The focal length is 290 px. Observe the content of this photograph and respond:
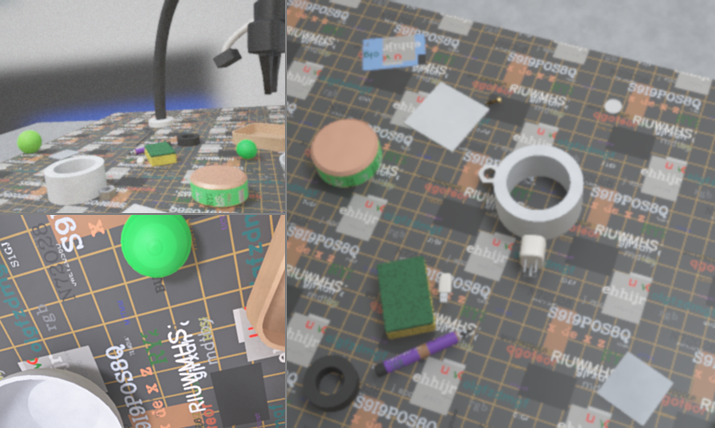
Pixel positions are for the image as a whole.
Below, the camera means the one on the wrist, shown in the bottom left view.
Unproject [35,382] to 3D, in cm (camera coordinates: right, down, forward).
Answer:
(-8.3, 4.8, 23.1)

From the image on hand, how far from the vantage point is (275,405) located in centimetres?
22.9

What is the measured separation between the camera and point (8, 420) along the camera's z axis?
0.236 meters

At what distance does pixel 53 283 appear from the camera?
205mm

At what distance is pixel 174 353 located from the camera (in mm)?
218

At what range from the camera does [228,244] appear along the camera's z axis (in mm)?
186

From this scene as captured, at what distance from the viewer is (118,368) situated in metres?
0.227

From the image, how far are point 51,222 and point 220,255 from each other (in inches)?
4.28

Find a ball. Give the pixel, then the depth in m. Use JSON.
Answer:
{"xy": [156, 240], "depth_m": 0.150}

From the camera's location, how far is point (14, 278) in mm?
206

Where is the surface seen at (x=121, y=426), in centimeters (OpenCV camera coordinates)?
(-1.4, 7.3, 20.1)

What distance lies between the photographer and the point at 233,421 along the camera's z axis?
0.783ft
